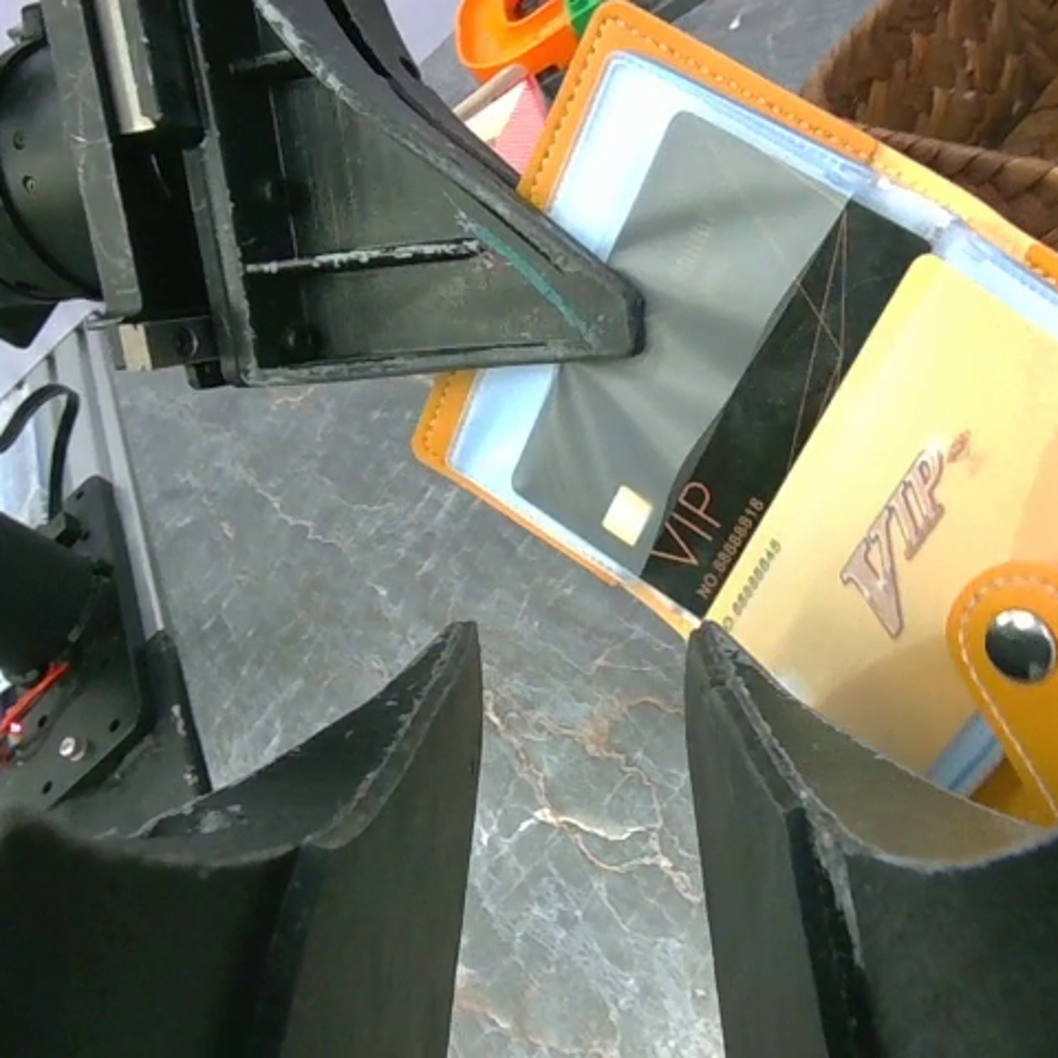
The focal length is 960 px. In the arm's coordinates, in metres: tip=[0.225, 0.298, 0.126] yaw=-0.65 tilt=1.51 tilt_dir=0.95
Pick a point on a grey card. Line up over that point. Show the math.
Grey card: at (730, 219)
Spot straight below the gripper: (818, 845)
Offset right in the picture ≈ 0.040 m (measured parallel to the ground, though from here the point appears left of the landing spot)
Offset up in the picture ≈ 0.052 m
Picture right, in the arm's axes = (cos(yaw), sin(yaw)) = (cos(-0.65), sin(-0.65)) = (0.796, -0.605)
Picture up, in the arm's axes = (-sin(yaw), cos(yaw)) = (0.605, 0.796)
Move = offset right * picture right + offset up * picture up = 0.040 * (0.796, -0.605) + 0.052 * (0.605, 0.796) = (0.063, 0.017) m
New position = tip + move = (0.225, 0.298) + (0.063, 0.017) = (0.288, 0.315) m
Distance to move = sqrt(0.063^2 + 0.017^2) = 0.065 m
Lined up before moving (within 0.02 m)? 0.065 >= 0.02, so no
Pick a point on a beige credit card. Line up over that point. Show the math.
Beige credit card: at (990, 457)
Spot straight below the gripper: (818, 845)
Offset right in the picture ≈ 0.064 m
Offset up in the picture ≈ 0.011 m
Picture right, in the arm's axes = (cos(yaw), sin(yaw)) = (cos(-0.65), sin(-0.65)) = (0.796, -0.605)
Picture up, in the arm's axes = (-sin(yaw), cos(yaw)) = (0.605, 0.796)
Move = offset right * picture right + offset up * picture up = 0.064 * (0.796, -0.605) + 0.011 * (0.605, 0.796) = (0.058, -0.030) m
New position = tip + move = (0.225, 0.298) + (0.058, -0.030) = (0.283, 0.268) m
Distance to move = sqrt(0.058^2 + (-0.030)^2) = 0.065 m
Lined up before moving (within 0.02 m)? 0.065 >= 0.02, so no
